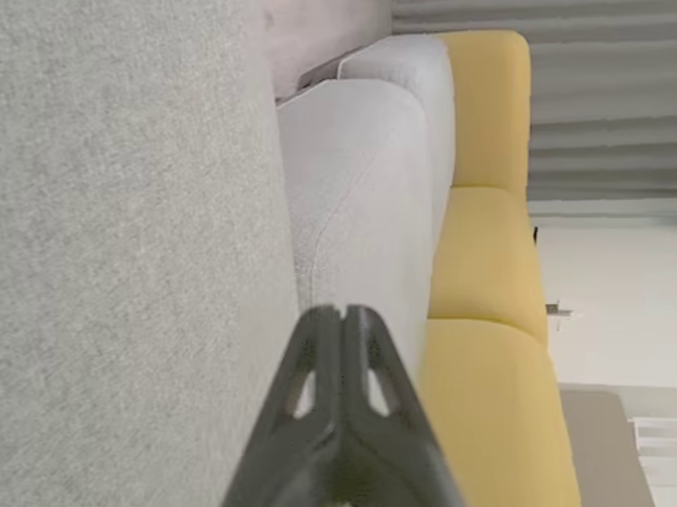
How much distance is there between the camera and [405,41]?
2.39m

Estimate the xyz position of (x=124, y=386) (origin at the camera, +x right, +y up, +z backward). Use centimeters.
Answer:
(-6.2, -3.8, -19.7)

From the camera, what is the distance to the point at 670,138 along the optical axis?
354.9 centimetres

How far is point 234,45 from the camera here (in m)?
0.30

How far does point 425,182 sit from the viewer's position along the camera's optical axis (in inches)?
53.76

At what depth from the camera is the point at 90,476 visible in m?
0.18

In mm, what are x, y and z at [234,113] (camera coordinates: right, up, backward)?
(-44, 60, -295)

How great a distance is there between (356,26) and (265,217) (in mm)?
2376

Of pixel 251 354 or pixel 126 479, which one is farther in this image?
pixel 251 354

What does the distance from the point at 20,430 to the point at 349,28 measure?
96.38 inches

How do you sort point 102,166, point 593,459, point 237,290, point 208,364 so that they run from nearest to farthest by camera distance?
1. point 102,166
2. point 208,364
3. point 237,290
4. point 593,459

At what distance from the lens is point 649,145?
3.58 m

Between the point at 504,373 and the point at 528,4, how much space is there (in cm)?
250.5

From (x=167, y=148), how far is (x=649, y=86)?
12.187 ft

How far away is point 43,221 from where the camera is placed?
0.537ft

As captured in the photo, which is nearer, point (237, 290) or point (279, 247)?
point (237, 290)

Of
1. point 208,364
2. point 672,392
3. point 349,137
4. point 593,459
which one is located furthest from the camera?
point 672,392

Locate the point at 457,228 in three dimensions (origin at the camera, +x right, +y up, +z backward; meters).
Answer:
(0.402, 0.084, -2.347)

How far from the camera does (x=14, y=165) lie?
155mm

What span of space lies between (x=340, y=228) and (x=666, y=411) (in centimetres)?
163.6

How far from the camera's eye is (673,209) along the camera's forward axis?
3487mm

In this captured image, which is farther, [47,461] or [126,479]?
[126,479]

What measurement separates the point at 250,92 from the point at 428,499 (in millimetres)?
277
